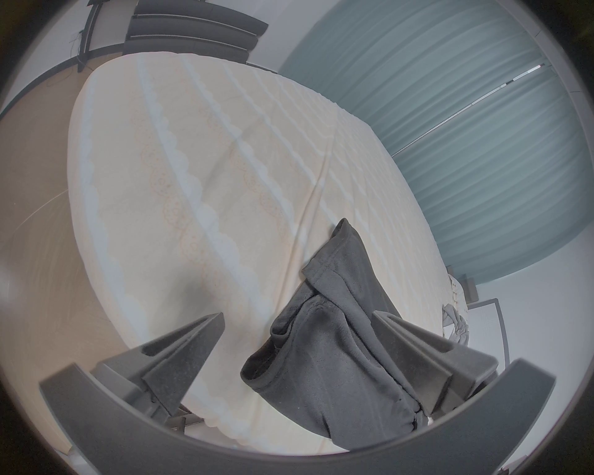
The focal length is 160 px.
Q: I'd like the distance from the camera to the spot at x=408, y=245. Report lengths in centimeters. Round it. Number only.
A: 42
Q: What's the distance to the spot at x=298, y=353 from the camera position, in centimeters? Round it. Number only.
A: 11
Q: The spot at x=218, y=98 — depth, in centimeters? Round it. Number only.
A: 17
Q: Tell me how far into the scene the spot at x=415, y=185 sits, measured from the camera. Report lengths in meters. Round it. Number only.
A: 1.20
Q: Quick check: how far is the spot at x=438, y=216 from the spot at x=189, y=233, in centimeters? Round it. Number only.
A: 180
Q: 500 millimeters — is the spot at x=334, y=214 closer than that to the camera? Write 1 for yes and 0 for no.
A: 1
